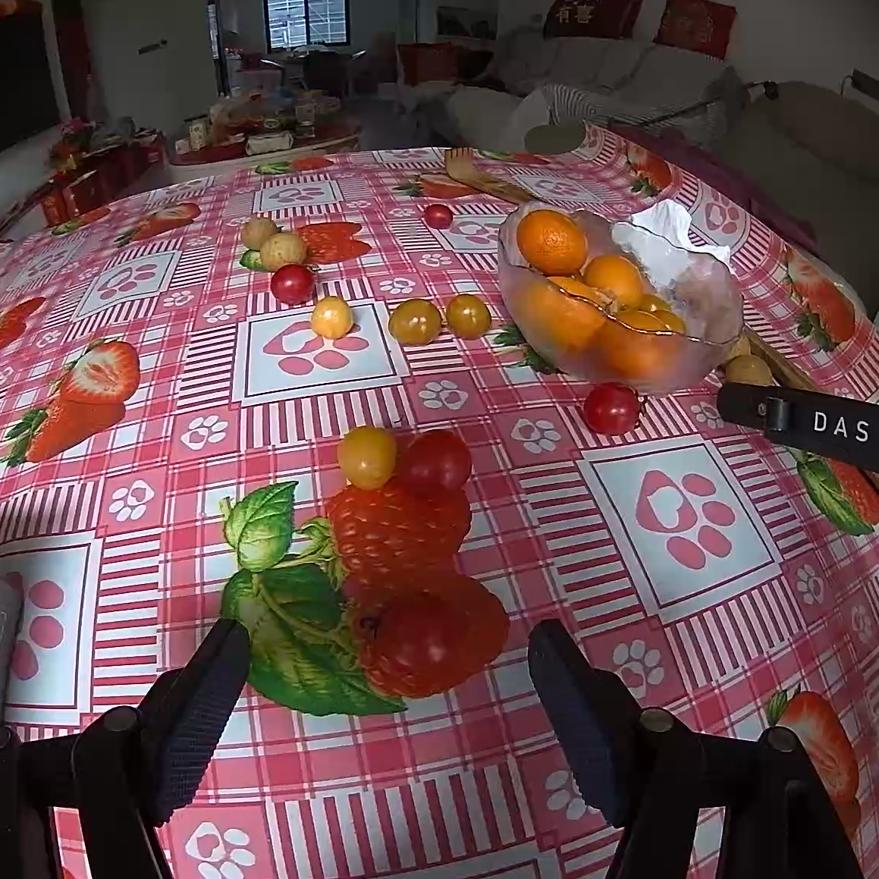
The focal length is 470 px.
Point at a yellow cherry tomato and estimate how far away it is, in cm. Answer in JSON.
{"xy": [368, 450], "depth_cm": 14.9}
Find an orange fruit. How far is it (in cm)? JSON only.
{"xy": [550, 238], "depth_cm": 18.3}
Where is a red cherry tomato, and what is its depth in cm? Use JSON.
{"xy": [613, 406], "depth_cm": 16.3}
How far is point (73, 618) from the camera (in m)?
0.131
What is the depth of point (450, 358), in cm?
20.2
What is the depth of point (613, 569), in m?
0.141
